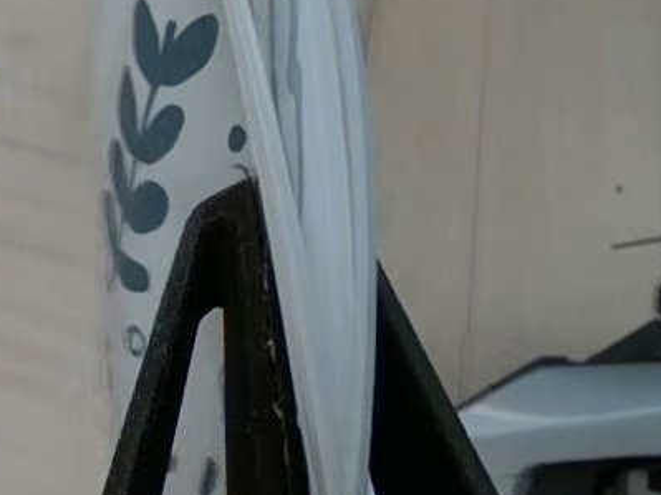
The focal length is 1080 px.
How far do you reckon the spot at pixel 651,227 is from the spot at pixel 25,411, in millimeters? Approximately 1046 mm
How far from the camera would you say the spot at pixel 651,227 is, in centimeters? Approximately 123.1 cm
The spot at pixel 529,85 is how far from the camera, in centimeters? Approximately 131.0 cm
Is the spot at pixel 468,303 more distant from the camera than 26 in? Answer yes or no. Yes
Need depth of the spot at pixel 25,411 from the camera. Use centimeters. Approximately 27.5 cm
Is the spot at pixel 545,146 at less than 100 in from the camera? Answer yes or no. Yes
